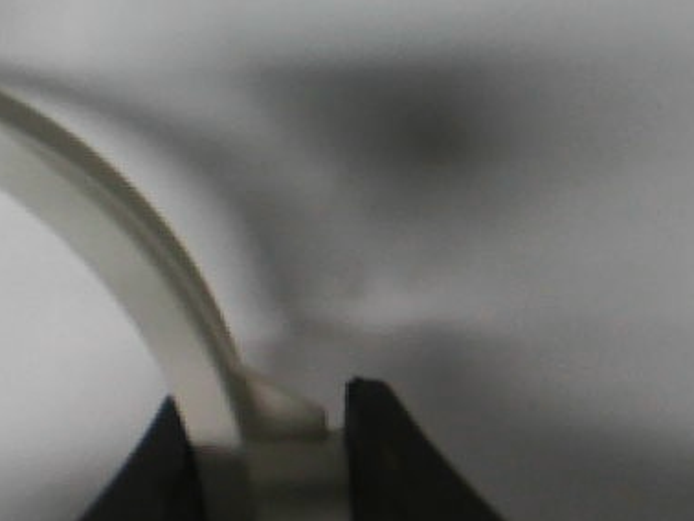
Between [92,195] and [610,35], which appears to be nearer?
[92,195]

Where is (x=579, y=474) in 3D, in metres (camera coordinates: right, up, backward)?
(0.038, -0.035, -0.157)

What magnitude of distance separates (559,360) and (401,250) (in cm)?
3.2

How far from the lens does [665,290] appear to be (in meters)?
0.155

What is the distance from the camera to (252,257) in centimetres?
14.7

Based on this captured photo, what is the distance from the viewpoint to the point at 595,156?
151mm

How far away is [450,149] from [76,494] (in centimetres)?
8.3

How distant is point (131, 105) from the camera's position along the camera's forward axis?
0.466 ft

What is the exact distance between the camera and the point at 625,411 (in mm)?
156

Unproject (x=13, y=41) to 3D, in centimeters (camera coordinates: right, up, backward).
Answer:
(-5.3, 3.5, -13.9)

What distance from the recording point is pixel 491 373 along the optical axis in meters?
0.153

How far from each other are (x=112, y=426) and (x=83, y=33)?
0.064 m

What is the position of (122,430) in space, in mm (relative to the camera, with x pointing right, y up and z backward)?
(-37, -28, -148)

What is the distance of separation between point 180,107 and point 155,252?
52 millimetres

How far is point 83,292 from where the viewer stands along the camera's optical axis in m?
0.145

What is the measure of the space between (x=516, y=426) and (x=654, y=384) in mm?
24

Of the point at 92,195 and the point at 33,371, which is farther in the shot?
the point at 33,371

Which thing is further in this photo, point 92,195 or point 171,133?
point 171,133

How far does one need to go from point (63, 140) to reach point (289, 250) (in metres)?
0.053

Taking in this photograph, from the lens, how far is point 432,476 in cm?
9.2

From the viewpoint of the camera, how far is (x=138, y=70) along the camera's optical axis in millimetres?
142
